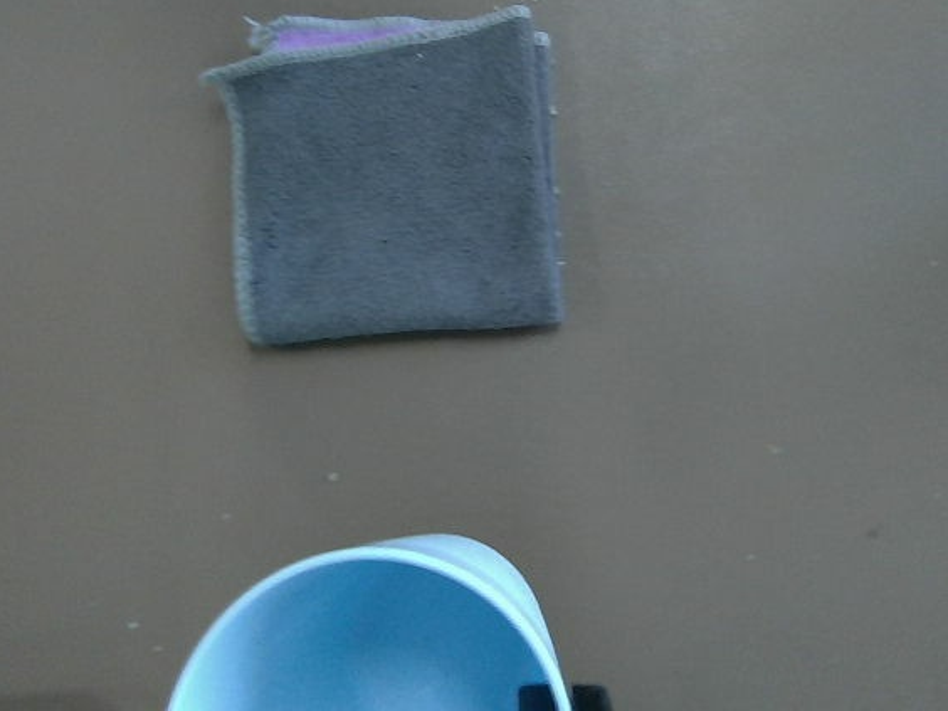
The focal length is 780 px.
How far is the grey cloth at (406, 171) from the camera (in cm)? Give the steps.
True size ~ 12.6 cm
Edges: (233, 184), (552, 161)
Apparent size = sqrt((552 - 233)**2 + (184 - 161)**2) = 320 px
Depth = focal length * true size / apparent size = 780 * 12.6 / 320 = 30.7 cm
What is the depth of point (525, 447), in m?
0.293
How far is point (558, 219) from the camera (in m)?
0.304
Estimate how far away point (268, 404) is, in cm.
30.4
